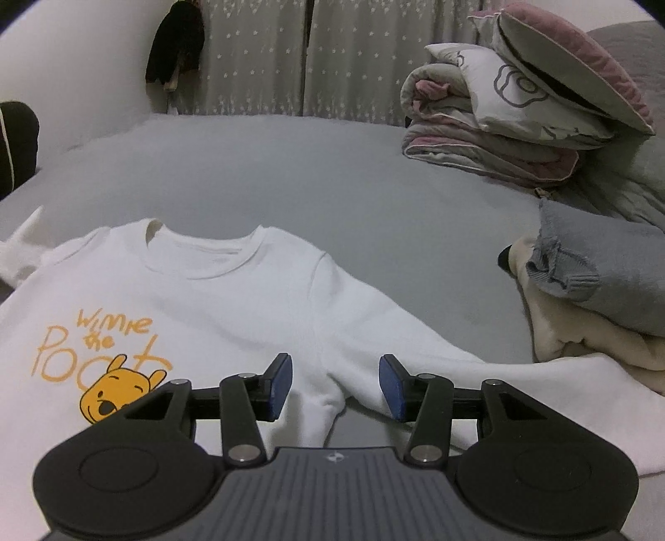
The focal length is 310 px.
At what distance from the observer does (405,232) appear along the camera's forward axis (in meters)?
0.36

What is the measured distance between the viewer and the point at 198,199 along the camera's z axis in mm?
408

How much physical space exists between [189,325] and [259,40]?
251.1 cm

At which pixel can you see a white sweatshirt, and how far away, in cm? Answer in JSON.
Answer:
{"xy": [233, 287], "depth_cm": 24.5}

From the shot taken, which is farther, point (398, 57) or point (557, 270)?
point (398, 57)

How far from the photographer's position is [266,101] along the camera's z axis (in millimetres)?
2059

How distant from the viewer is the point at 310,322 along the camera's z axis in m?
0.22

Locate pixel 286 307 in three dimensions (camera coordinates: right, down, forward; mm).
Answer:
(-36, 14, 226)

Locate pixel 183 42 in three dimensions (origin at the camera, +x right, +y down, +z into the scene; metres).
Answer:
(-1.214, -1.959, 1.654)

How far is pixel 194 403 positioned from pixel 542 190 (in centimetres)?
75.1

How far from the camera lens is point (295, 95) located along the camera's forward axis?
79.16 inches

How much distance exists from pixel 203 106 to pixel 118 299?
261.0 cm

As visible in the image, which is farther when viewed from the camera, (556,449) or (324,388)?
(324,388)

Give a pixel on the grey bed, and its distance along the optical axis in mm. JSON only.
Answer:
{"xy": [291, 167], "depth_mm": 549}

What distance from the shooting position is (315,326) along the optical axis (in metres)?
0.22

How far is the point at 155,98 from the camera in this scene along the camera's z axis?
6.418 ft

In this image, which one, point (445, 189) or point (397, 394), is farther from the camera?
point (445, 189)

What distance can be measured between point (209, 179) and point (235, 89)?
2155mm

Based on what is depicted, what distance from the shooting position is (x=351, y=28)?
64.03 inches
